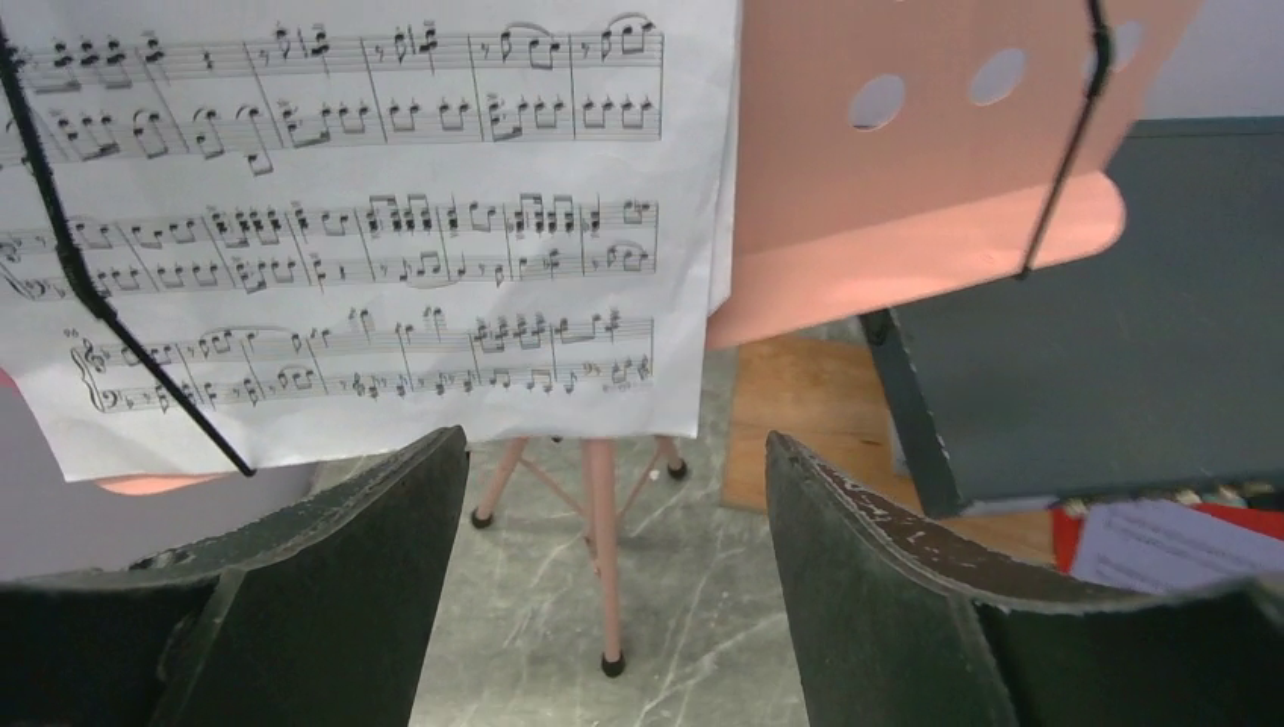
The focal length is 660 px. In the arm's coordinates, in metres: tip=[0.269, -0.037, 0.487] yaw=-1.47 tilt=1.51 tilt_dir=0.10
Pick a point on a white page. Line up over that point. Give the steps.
White page: at (247, 137)
Where the gripper would land: (581, 725)
Gap right in the picture: about -0.086 m
Gap up in the picture: about 0.052 m
Picture right, in the arm's axes = (cos(yaw), sin(yaw)) = (cos(-1.47), sin(-1.47)) = (0.101, -0.995)
Picture up, in the arm's axes = (-sin(yaw), cos(yaw)) = (0.995, 0.101)
Move = gap right * picture right + gap up * picture up = -0.086 * (0.101, -0.995) + 0.052 * (0.995, 0.101) = (0.043, 0.091) m
New position = tip + move = (0.269, -0.037) + (0.043, 0.091) = (0.312, 0.054) m
Length of the move = sqrt(0.043^2 + 0.091^2) = 0.101 m
Lined up to begin with (within 0.02 m)? 0.101 >= 0.02, so no
